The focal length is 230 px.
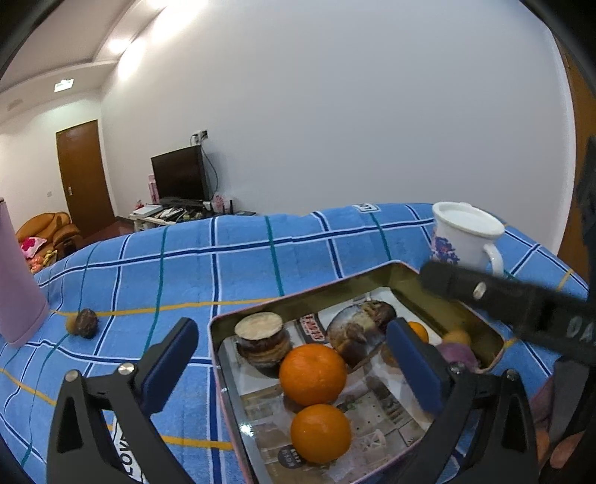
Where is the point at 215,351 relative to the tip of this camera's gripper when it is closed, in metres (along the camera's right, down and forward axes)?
(-0.056, 0.037, 0.021)

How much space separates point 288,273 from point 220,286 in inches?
3.43

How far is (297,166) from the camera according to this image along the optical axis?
4.220ft

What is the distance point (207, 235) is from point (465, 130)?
45.98 inches

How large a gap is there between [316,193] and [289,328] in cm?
119.4

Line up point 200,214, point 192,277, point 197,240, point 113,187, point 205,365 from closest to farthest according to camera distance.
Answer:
point 205,365 < point 192,277 < point 197,240 < point 200,214 < point 113,187

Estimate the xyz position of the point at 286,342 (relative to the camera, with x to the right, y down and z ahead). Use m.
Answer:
(-0.004, 0.066, 0.163)

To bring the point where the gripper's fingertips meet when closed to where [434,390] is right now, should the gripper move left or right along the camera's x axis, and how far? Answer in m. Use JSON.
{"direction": "right", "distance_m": 0.050}

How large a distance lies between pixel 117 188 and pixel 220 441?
4.19 metres

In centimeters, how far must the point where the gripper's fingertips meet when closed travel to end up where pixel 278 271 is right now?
15.6

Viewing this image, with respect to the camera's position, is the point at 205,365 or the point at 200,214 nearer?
the point at 205,365

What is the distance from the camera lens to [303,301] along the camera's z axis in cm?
20.1

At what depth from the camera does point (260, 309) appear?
185 mm

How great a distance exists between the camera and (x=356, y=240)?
29.8 cm

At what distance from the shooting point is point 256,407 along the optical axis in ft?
0.46

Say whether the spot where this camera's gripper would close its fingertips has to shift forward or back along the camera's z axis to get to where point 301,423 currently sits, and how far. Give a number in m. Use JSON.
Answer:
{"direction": "back", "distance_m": 0.024}

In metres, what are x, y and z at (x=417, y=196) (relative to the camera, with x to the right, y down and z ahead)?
(0.644, -0.300, 1.012)

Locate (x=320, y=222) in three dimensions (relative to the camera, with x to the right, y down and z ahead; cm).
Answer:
(4.0, -4.4, 30.9)

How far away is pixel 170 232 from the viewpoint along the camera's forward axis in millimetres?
301

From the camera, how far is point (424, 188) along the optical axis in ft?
3.19

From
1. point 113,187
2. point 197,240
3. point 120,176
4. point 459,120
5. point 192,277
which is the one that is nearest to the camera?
point 192,277

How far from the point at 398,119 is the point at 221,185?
132.1 cm

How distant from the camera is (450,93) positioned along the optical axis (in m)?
0.67

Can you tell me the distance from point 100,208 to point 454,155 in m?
4.76

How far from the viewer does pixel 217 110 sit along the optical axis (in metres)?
1.36

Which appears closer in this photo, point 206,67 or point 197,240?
point 197,240

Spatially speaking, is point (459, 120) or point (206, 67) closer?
point (459, 120)
